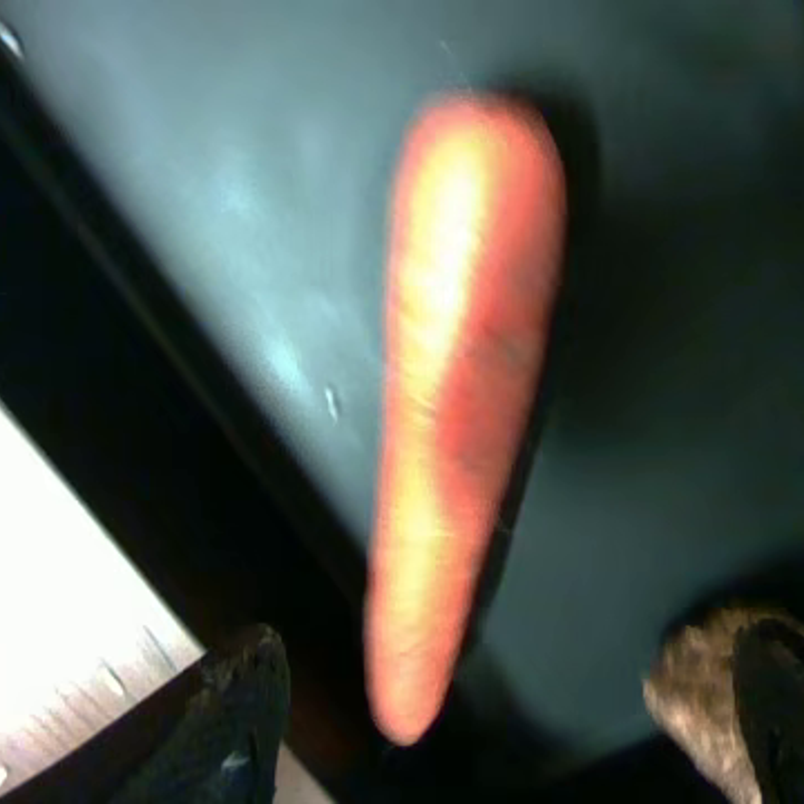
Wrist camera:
| end effector lateral offset to the orange carrot seen at (458, 456) | 0.9 centimetres to the left. |
| the orange carrot seen at (458, 456) forward separation from the jaw tips along the tool axis | 5.0 centimetres. |
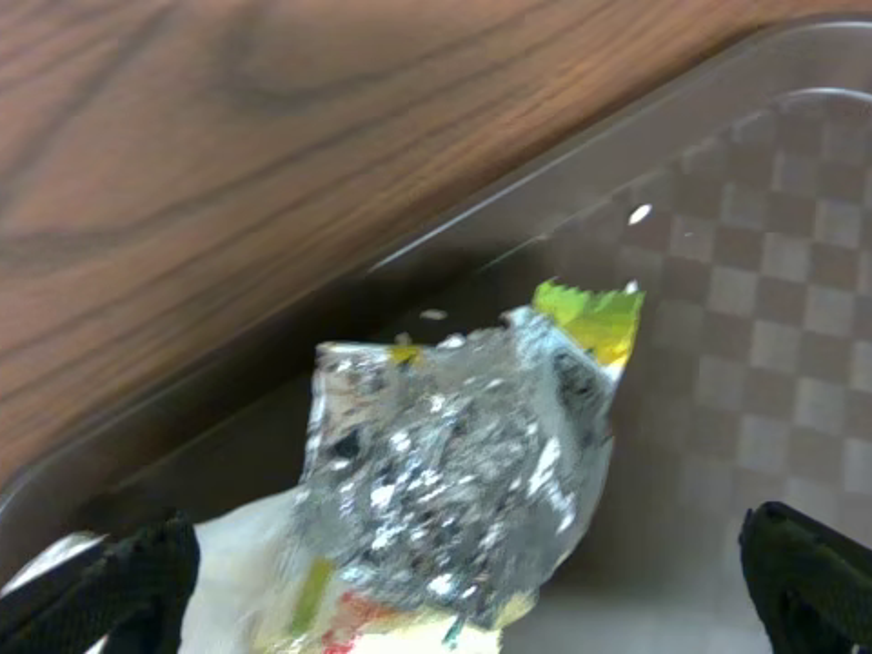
| end effector lateral offset to the foil wrapper seen at (460, 445) | 0.1 centimetres to the left. |
| the foil wrapper seen at (460, 445) forward separation from the jaw tips along the tool axis | 1.8 centimetres. |
